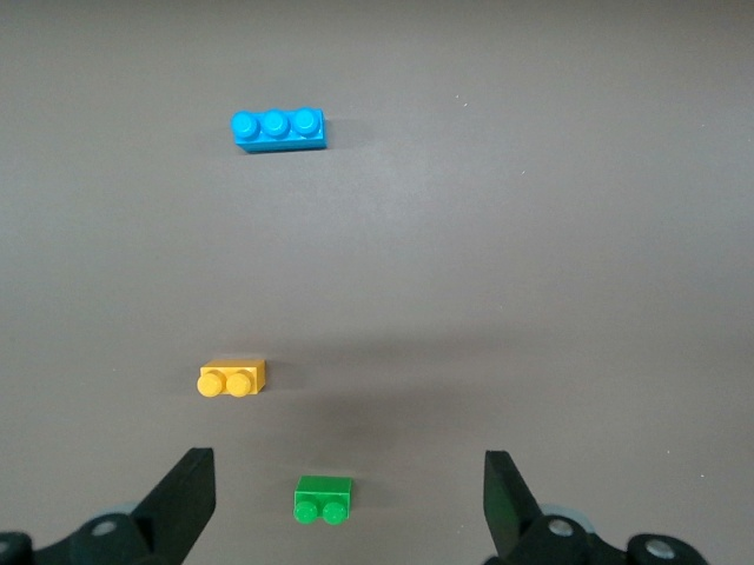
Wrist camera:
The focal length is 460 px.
In the left-right direction, the blue three-stud brick @ (279,127) is displaced from the claw by 0.093 metres left.
In the left-right direction, the yellow block @ (231,378) is displaced from the claw by 0.149 metres left.
Only counting the approach direction, the green two-stud brick @ (323,499) is forward of the fingertip plane by 0.333 metres.
With the gripper as reference, the green two-stud brick @ (323,499) sits to the left.
In the camera picture, the jaws need to travel toward the blue three-stud brick @ (279,127) by going up.
